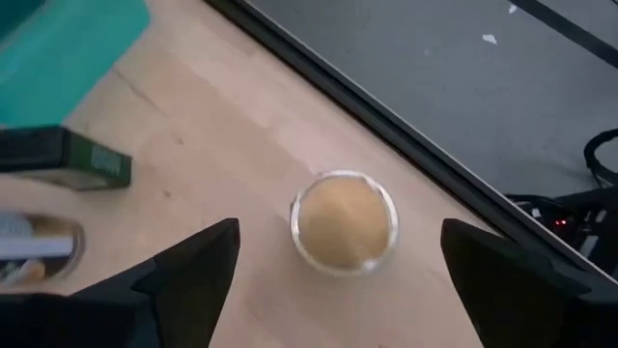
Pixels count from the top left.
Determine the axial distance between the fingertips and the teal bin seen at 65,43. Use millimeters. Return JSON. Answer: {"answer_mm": 193}
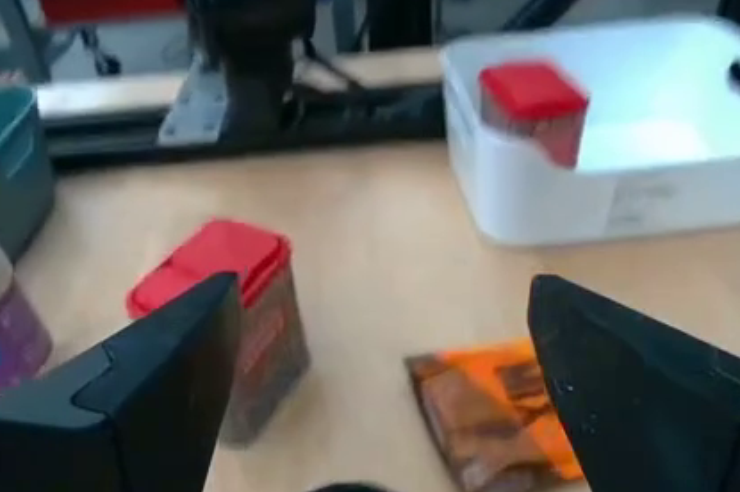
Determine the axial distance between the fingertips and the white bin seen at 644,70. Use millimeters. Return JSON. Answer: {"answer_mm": 324}
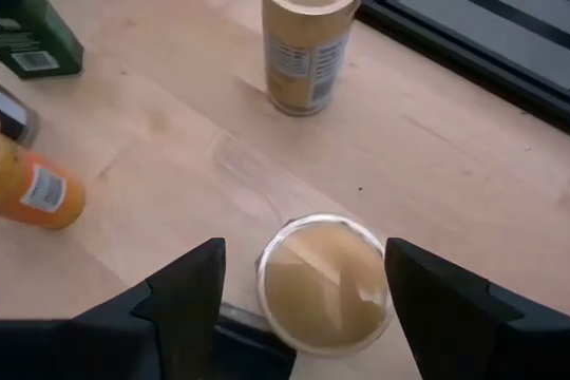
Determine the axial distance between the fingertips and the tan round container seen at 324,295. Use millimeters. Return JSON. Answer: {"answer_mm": 17}
